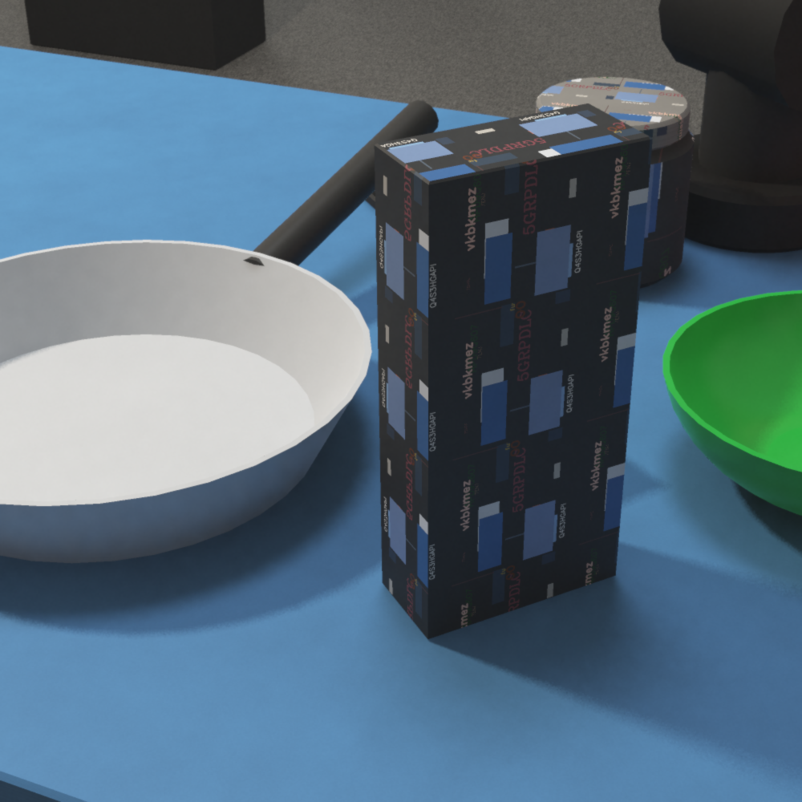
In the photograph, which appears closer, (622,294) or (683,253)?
(622,294)

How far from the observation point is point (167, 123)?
103.4 cm

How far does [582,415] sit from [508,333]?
5.4 cm

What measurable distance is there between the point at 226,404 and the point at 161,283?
3.77 inches

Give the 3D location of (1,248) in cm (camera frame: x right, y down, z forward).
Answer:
(-23.4, -8.9, 85.7)

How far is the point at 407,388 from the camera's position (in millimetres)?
512

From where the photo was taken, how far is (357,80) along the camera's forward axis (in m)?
3.208

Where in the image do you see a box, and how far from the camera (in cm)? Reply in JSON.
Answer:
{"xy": [505, 358], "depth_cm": 50.5}

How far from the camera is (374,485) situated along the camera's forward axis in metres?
0.642

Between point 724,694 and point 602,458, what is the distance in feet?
0.316

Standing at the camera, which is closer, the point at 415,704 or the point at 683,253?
the point at 415,704

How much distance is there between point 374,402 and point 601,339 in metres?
0.201

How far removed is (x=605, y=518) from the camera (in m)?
0.566

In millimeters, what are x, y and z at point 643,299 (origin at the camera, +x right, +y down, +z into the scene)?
(132, -55, 794)

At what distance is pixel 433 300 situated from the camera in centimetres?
47.9

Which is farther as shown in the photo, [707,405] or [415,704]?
[707,405]

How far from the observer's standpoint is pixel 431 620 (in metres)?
0.548

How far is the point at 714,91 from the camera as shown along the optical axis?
83.7 centimetres
